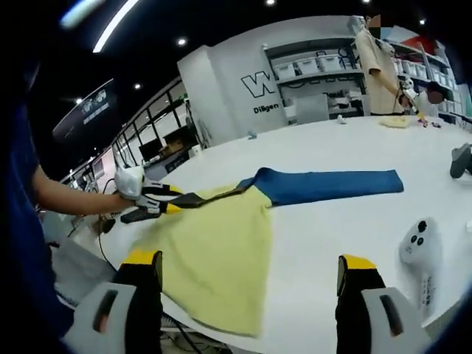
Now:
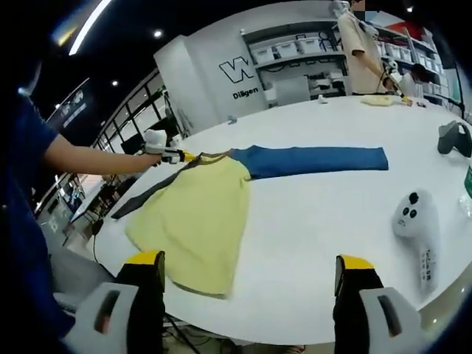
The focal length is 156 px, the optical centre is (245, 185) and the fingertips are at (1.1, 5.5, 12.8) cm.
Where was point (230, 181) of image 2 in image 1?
[249, 208]
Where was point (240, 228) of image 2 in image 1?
[263, 262]
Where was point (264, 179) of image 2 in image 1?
[285, 206]
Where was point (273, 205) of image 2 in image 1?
[291, 232]
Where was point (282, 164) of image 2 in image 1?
[300, 188]
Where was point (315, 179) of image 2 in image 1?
[333, 205]
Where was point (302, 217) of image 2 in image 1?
[319, 245]
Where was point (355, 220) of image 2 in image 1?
[367, 246]
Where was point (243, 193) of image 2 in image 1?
[265, 222]
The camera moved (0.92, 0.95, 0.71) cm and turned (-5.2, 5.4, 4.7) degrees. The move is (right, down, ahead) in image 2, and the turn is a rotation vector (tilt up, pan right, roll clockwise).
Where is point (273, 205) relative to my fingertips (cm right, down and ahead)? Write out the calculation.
Same point in image 1: (291, 232)
Lens distortion: small
With the camera's turn undone = (291, 232) rotated by (5.2, -5.4, -4.7) degrees = (278, 213)
Parallax in y = 213 - 205 = 8 px, too small to triangulate
Estimated depth ≈ 25.5 cm
Right of the camera = (x - centre x) · depth / focal length = (273 - 245) · 25.5 / 156 = 4.6 cm
Down from the camera = (y - centre y) · depth / focal length = (205 - 185) · 25.5 / 156 = 3.3 cm
From the fingertips = (right, down, depth) - fingertips = (4.6, 3.3, 25.5) - (1.1, 5.5, 12.8) = (3.5, -2.2, 12.7) cm
Between the fingers? no
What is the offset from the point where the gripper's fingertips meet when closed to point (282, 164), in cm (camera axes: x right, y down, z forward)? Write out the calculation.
Same point in image 1: (300, 188)
Lens distortion: small
With the camera's turn undone = (300, 188) rotated by (5.2, -5.4, -4.7) degrees = (284, 170)
Parallax in y = 170 - 164 = 6 px, too small to triangulate
Estimated depth ≈ 34.1 cm
Right of the camera ≈ 8.3 cm
Down from the camera ≈ -4.8 cm
From the fingertips = (right, down, depth) - fingertips = (8.3, -4.8, 34.1) - (1.1, 5.5, 12.8) = (7.2, -10.3, 21.3) cm
Between the fingers? no
